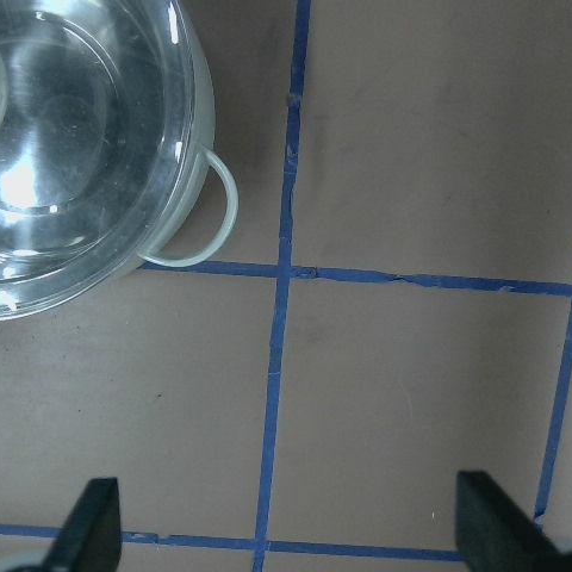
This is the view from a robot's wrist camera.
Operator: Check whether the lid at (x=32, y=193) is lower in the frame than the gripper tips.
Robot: No.
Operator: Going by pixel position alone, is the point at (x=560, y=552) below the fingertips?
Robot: Yes.
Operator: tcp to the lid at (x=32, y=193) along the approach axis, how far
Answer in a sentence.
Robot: Looking down the gripper's axis, the fingertips are behind the lid at (x=32, y=193) by 0.214 meters.
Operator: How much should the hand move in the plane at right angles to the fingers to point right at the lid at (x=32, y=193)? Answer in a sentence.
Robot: In the plane at right angles to the fingers, the tool must move to align with the lid at (x=32, y=193) by 0.152 meters left and 0.100 meters up.
